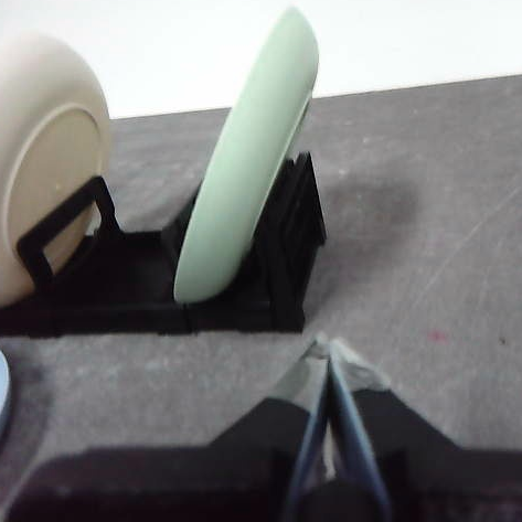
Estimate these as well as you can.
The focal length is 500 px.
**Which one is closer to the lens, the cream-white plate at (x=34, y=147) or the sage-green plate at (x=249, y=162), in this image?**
the sage-green plate

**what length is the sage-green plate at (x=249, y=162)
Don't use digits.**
seventeen centimetres

